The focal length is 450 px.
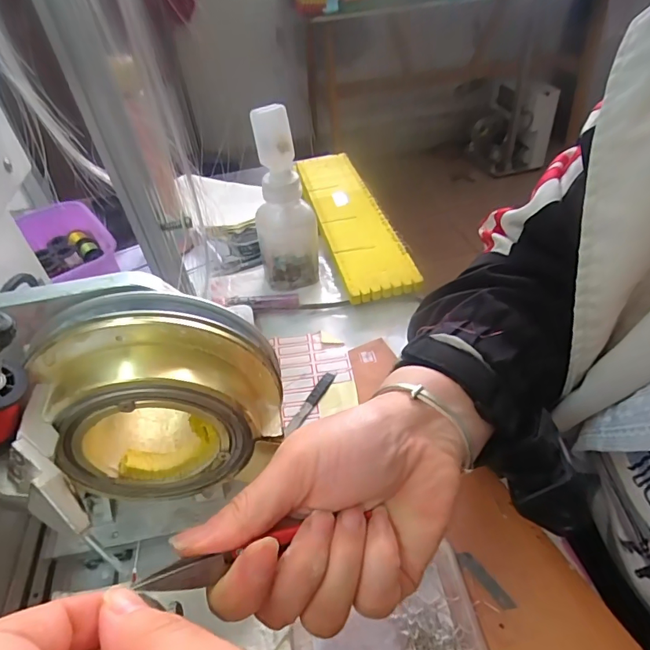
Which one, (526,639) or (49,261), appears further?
(49,261)

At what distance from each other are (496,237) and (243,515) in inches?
10.35

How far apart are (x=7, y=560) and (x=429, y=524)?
0.843ft

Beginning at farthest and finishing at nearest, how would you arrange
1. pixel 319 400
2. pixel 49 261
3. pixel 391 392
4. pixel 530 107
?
1. pixel 530 107
2. pixel 49 261
3. pixel 319 400
4. pixel 391 392

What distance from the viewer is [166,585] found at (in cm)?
17.1

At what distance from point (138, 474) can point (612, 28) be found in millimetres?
2336

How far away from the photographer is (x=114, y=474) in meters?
0.22

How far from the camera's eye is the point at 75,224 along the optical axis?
60.4 centimetres

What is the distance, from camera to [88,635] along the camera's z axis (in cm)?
12.8

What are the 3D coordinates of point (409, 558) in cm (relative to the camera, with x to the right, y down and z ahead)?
(3.8, 10.4, 20.2)

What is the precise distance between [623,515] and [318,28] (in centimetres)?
177.4

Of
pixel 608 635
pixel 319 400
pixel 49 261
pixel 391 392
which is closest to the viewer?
pixel 391 392

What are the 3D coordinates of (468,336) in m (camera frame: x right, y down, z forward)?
(0.084, 0.007, 0.266)

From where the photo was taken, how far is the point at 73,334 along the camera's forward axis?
186 millimetres

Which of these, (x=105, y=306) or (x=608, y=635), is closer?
(x=105, y=306)

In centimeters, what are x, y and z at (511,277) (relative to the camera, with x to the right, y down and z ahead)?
(12.2, -3.1, 29.7)

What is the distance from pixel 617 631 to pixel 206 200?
0.62 m

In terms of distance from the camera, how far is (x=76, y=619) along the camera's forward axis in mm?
127

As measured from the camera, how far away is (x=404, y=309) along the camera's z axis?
48.3 cm

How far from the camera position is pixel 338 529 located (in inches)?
7.36

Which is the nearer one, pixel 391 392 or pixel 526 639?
pixel 391 392

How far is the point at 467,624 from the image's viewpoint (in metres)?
0.27

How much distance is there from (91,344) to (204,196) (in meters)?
0.50
